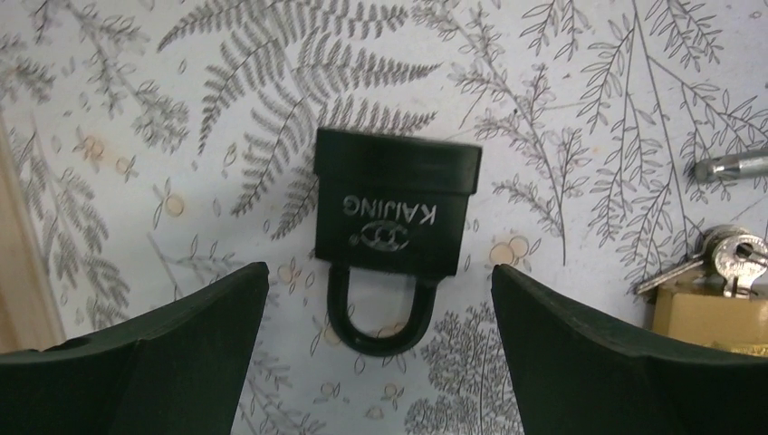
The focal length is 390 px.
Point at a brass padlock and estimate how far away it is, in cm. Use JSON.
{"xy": [710, 314], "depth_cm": 13.9}
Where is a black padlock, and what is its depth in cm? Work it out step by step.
Position in the image: (398, 181)
Endpoints: (316, 239), (459, 253)
Apparent size = √((459 - 316)² + (253 - 239)²) = 144 px
Actual size ≈ 5.1 cm
Distance from the camera = focal length × actual size / apparent size = 390 × 5.1 / 144 = 13.8 cm
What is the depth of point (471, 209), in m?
0.155
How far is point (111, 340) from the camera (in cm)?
7.6
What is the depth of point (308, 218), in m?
0.162
